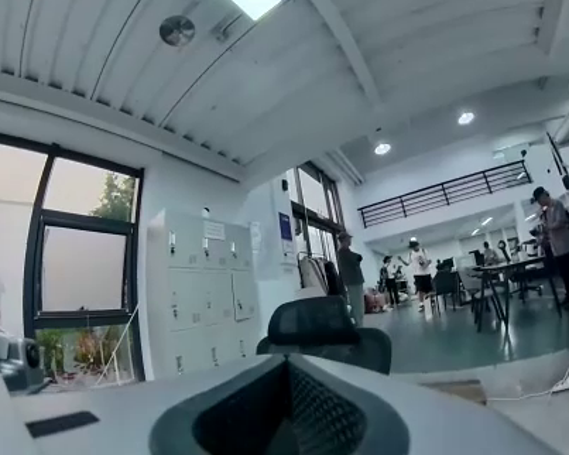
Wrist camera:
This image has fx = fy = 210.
viewer distance to the chair at column 329, row 329 = 0.66 meters
true distance the surface at column 242, row 256 to the surface at column 239, row 137 = 1.38 meters
depth at the surface at column 340, row 180 = 5.56 meters
